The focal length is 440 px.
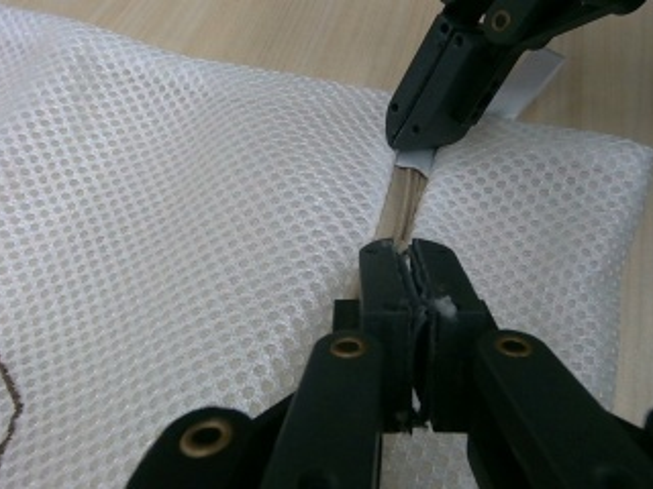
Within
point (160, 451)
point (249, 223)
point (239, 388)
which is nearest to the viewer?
point (160, 451)

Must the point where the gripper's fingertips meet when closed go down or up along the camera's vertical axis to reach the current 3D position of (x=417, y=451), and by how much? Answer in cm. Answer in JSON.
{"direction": "down", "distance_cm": 3.5}

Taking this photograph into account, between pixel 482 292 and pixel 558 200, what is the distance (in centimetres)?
3.6

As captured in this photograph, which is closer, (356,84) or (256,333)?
(256,333)

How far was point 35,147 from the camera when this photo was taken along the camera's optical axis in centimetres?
15.9

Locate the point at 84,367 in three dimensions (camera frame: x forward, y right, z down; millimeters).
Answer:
(128, -66, 34)

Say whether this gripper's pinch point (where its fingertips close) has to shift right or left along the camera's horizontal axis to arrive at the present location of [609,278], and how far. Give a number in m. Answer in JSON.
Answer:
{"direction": "right", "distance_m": 0.058}

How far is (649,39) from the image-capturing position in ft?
0.543

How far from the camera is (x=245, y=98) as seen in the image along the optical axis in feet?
0.538

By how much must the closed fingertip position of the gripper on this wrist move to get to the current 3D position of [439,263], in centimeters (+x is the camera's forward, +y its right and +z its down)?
(-2.6, 0.2, -0.4)

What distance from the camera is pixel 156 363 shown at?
4.95 inches

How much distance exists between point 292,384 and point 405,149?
0.267ft

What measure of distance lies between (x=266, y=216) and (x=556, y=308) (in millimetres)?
89

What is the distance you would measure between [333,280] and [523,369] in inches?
2.81

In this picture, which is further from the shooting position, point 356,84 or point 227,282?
point 356,84

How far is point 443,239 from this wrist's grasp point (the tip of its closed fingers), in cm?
2.4

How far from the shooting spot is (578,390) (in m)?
0.056

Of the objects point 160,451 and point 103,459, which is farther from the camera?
point 103,459

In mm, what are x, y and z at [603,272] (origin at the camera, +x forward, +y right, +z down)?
(115, 76, 8)

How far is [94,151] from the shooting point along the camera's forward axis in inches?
6.29

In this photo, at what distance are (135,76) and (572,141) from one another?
0.156m

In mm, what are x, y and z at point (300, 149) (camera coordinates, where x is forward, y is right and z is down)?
(150, -8, -32)

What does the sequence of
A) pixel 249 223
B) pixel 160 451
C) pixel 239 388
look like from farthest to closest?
1. pixel 249 223
2. pixel 239 388
3. pixel 160 451

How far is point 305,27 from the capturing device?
0.618 feet

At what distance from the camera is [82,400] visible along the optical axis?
124 millimetres

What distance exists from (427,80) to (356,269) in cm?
5.9

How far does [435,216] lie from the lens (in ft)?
0.434
